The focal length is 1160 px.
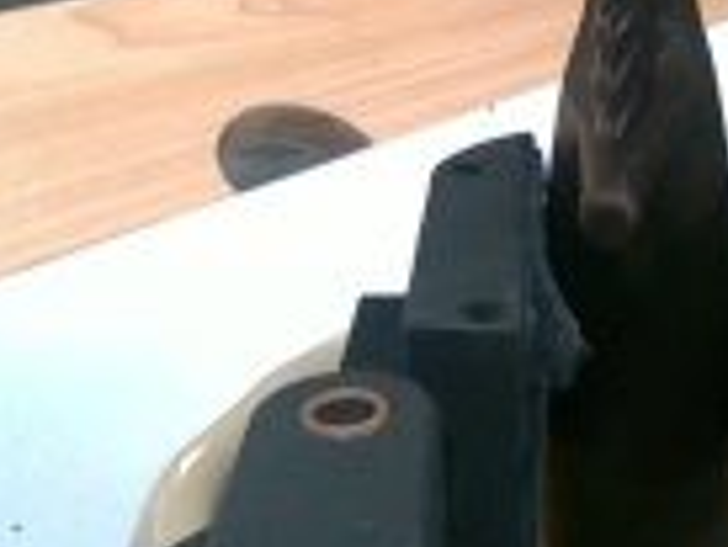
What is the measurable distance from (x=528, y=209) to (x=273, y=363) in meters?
0.162

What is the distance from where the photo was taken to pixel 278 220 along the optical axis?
0.284 meters

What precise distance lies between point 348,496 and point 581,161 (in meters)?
0.040

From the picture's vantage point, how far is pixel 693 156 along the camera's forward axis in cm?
9.3

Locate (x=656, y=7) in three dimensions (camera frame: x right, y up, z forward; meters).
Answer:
(0.024, 0.022, 0.091)

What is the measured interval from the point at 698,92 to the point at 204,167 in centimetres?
23.7

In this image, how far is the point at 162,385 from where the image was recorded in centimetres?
24.4

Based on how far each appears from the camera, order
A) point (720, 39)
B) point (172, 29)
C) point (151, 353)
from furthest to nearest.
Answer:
point (720, 39) > point (172, 29) > point (151, 353)

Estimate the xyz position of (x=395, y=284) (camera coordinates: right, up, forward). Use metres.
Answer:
(0.008, -0.002, 0.280)

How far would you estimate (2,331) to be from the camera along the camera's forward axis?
242mm

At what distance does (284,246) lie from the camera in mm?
279

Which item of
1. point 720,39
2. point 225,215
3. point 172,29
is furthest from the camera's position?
point 720,39

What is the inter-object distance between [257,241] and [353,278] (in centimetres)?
2.4

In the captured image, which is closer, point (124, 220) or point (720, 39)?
point (124, 220)

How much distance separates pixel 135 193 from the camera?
30.5 cm

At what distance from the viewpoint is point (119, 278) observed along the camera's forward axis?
259 mm

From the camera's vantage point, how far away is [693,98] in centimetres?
9.3

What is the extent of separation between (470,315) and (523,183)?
0.98 inches

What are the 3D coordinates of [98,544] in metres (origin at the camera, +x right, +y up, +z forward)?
(-0.047, -0.048, 0.217)

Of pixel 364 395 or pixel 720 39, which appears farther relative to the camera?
pixel 720 39

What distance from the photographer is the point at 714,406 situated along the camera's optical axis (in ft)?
0.311

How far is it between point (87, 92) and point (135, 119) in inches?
0.61
